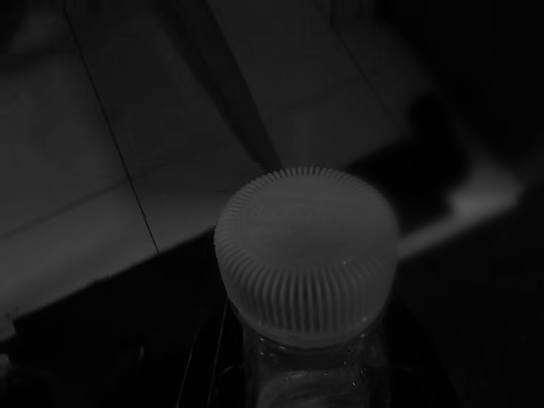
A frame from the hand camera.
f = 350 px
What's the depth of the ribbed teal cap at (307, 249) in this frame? roughly 0.063 m
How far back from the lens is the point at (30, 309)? roughly 0.634 m
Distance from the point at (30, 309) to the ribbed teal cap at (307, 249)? roughly 0.761 m
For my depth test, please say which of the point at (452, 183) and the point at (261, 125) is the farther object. the point at (452, 183)
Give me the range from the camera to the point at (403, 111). roughly 0.691 m
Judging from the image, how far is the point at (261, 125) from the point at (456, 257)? roughly 0.437 m
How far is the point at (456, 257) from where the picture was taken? roughly 0.608 m
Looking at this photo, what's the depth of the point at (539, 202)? roughly 0.623 m
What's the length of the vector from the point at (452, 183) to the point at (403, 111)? roughly 0.174 m
